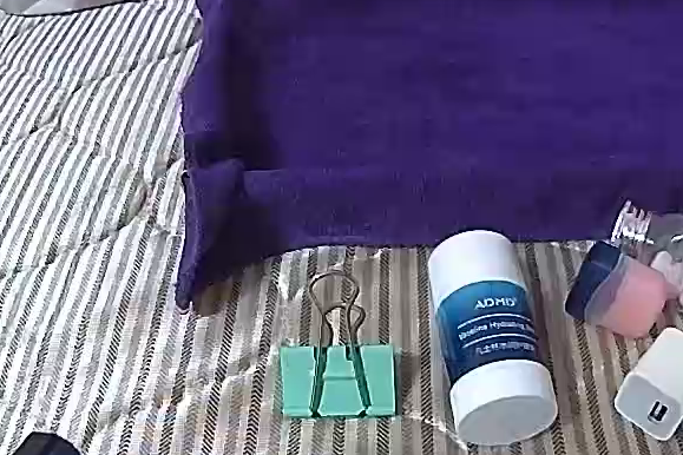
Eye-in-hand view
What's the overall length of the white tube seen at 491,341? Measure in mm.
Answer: approximately 82 millimetres
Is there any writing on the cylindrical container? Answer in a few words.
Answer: Yes, on its label.
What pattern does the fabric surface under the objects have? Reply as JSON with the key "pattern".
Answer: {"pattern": "striped"}
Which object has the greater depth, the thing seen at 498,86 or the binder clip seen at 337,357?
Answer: the thing seen at 498,86
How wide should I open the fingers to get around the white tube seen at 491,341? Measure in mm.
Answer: approximately 35 millimetres
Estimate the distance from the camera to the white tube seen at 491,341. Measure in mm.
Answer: approximately 245 millimetres
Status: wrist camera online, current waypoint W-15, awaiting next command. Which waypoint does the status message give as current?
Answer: The current waypoint is W-15.
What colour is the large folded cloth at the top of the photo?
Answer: The large folded cloth is purple.
